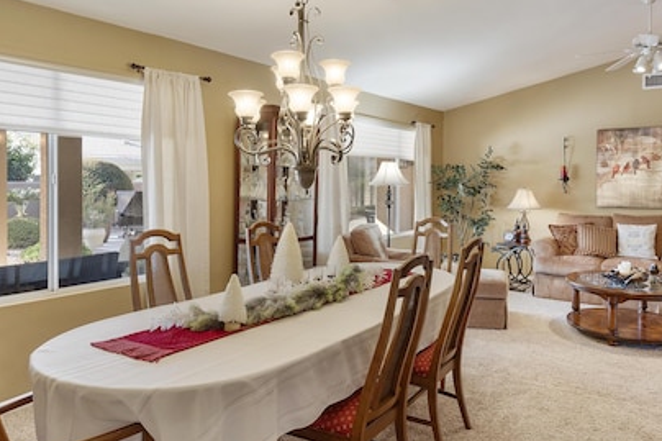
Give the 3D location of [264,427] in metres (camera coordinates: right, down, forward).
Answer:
(-0.22, 0.70, 1.76)

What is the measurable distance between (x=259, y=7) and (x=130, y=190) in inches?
65.0

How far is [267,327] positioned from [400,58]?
353 cm

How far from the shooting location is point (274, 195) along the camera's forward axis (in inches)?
181

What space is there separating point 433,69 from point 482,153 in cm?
217

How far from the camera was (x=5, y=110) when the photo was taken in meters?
3.24

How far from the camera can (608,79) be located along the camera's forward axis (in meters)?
6.00

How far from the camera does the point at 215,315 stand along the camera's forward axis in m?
2.21

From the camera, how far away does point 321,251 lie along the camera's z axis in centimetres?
518

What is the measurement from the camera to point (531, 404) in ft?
10.1

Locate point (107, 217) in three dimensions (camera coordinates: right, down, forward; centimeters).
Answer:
(-159, -3, 382)

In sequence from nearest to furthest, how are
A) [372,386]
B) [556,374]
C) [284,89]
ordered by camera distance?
1. [372,386]
2. [284,89]
3. [556,374]

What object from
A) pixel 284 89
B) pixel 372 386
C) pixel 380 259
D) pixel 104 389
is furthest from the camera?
pixel 380 259

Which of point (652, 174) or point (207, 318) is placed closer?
point (207, 318)

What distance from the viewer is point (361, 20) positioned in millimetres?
3897

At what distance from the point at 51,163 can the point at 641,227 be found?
5.88 meters

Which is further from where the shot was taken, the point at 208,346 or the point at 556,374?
the point at 556,374

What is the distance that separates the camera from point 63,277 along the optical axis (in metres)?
3.64

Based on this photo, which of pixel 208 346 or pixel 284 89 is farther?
pixel 284 89

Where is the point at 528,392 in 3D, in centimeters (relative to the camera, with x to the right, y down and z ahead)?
(134, 116, 324)

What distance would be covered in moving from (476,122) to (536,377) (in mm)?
4584

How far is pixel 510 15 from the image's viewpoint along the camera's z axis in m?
4.10

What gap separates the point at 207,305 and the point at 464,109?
19.1 ft
